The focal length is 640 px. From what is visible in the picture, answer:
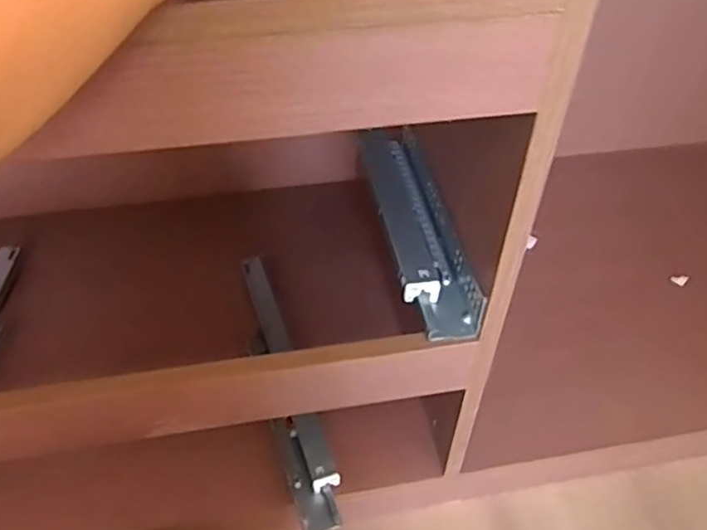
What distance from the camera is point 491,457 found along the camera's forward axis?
2.589 ft

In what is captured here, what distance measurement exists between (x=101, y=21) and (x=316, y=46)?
0.11 meters

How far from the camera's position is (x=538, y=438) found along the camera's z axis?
79.9cm

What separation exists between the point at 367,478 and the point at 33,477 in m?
0.38

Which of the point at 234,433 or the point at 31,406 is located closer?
the point at 31,406

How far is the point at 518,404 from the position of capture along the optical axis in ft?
2.71

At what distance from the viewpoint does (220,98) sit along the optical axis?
340mm

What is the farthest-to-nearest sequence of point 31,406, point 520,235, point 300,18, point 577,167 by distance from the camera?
point 577,167 > point 31,406 > point 520,235 > point 300,18

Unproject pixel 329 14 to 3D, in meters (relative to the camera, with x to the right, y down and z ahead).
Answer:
(-0.011, -0.122, 0.312)

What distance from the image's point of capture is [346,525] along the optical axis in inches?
29.71

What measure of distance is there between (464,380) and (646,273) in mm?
507

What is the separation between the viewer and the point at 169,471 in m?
0.73

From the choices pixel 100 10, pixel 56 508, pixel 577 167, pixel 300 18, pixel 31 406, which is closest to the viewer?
pixel 100 10

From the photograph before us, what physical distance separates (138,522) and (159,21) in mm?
601

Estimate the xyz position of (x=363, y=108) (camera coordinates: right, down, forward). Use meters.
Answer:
(0.005, -0.087, 0.356)

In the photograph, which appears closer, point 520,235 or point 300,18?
point 300,18

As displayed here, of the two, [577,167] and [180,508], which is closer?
[180,508]

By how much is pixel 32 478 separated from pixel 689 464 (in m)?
0.81

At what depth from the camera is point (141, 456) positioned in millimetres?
727

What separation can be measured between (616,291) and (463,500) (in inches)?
15.52

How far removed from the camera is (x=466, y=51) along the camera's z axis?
0.34m

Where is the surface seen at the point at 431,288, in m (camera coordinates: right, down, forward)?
(0.068, 0.020, 0.552)

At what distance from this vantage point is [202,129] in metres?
0.35
